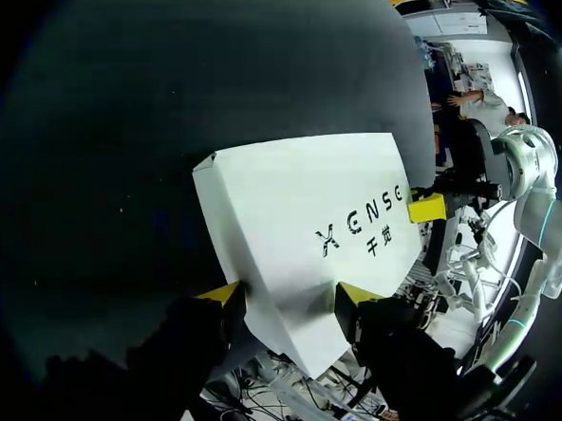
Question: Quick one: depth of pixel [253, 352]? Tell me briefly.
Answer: Pixel [253, 352] appears at a camera distance of 16.8 cm.

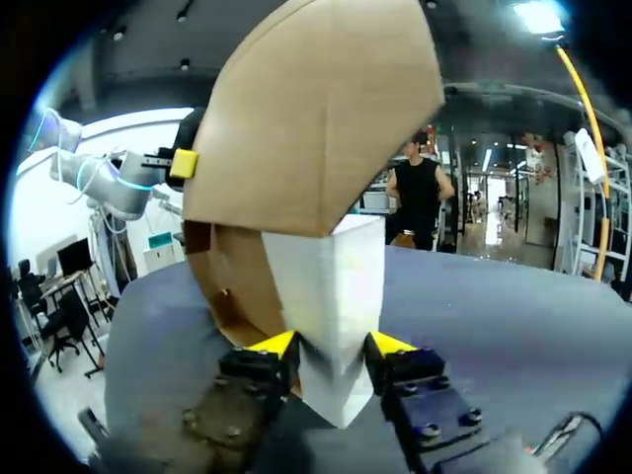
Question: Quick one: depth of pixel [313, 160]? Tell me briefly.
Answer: Pixel [313, 160] appears at a camera distance of 7.3 cm.

